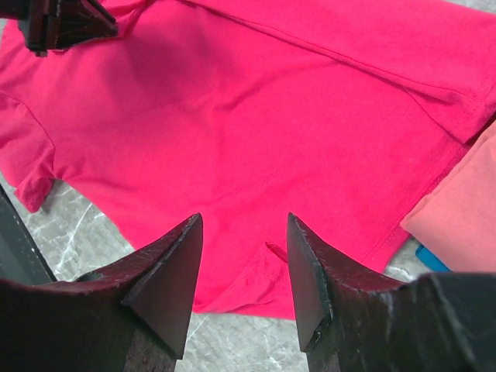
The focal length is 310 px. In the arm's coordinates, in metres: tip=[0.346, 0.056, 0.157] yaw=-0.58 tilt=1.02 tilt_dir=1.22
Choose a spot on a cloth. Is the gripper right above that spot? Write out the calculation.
Cloth: at (328, 111)
Going straight down, the gripper lands at: (305, 218)
Offset right in the picture ≈ 0.024 m
Offset up in the picture ≈ 0.099 m
Picture right, in the arm's axes = (cos(yaw), sin(yaw)) = (cos(-0.58), sin(-0.58)) = (0.836, -0.548)
Picture up, in the arm's axes = (-sin(yaw), cos(yaw)) = (0.548, 0.836)
Move = offset right × picture right + offset up × picture up = 0.024 × (0.836, -0.548) + 0.099 × (0.548, 0.836) = (0.074, 0.070) m
Goal = tip + move = (0.346, 0.056) + (0.074, 0.070) = (0.420, 0.126) m
Distance to move = √(0.074² + 0.070²) = 0.102 m
Lined up (within 0.02 m)? 0.102 ≥ 0.02, so no
